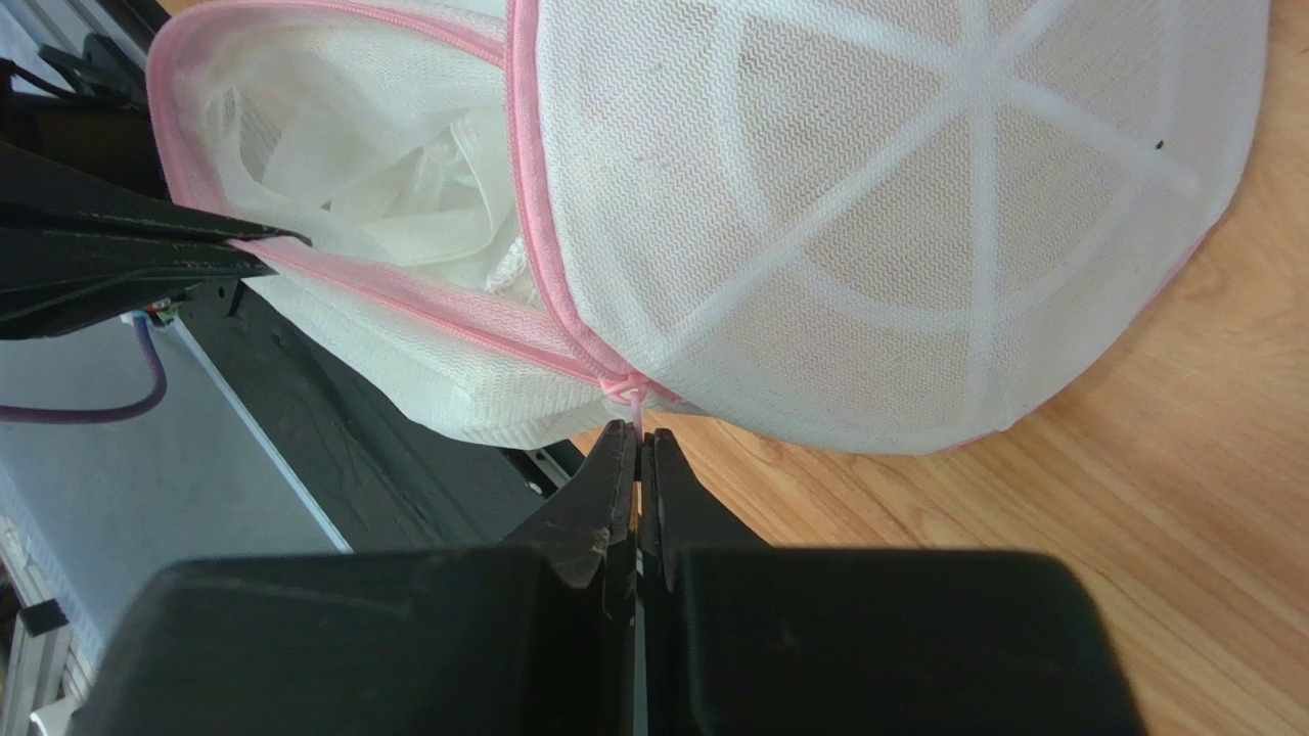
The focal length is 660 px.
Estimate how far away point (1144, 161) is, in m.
0.132
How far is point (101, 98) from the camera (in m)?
0.373
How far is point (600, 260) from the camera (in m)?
0.122
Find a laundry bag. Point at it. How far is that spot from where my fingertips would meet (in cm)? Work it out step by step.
Where the fingertips would meet: at (643, 442), depth ≈ 14.9 cm
Laundry bag: at (806, 218), depth ≈ 11.7 cm
Ahead = object depth − fingertip depth = 11.7 − 14.9 = -3.2 cm
Right of the fingertips ≈ 2.9 cm
Down from the fingertips ≈ -4.3 cm
Distance = √(ahead² + right² + down²) = √((-3.2)² + 2.9² + (-4.3)²) = 6.1 cm
